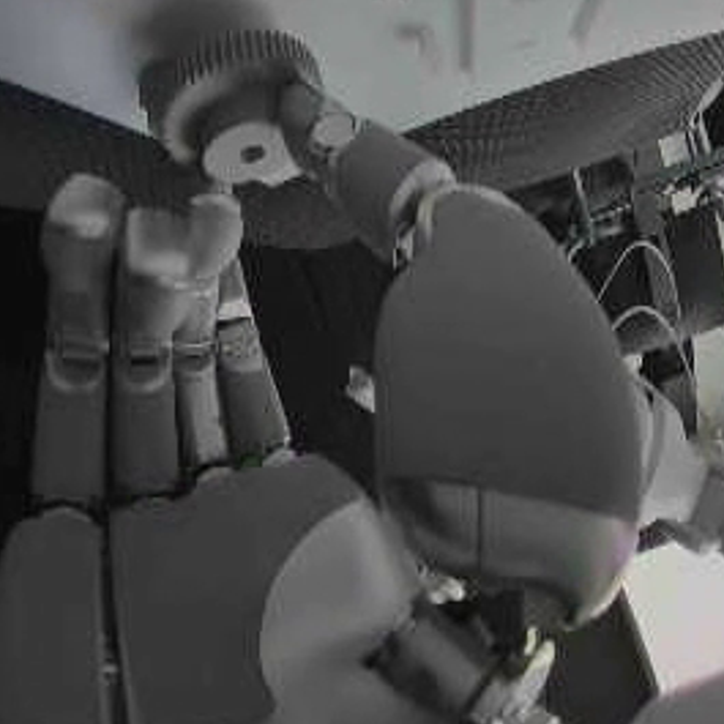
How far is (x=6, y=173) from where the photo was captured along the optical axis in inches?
5.08

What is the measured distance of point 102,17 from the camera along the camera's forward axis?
0.07 m

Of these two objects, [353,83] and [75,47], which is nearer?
[75,47]

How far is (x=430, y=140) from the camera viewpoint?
0.27m

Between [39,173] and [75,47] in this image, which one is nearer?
[75,47]

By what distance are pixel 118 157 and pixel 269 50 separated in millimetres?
130

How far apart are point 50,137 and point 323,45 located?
14.0 cm

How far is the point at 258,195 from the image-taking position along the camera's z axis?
30.0 cm

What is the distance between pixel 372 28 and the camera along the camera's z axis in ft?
0.41

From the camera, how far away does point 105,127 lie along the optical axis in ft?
0.43

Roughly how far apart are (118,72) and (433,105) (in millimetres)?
183

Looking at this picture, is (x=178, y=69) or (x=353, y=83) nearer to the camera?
(x=178, y=69)

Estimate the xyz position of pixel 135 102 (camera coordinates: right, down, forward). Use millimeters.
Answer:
(-97, -86, 120)

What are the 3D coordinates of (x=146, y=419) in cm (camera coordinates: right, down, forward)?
(-5.4, 1.4, 8.4)

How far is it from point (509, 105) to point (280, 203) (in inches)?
8.72

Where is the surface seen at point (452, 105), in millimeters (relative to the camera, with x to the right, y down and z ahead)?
(64, -131, 215)

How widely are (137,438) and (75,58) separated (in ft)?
0.36

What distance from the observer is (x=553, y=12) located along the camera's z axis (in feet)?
0.41

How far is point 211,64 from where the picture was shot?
9.1 cm

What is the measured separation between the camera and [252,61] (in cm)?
9.5
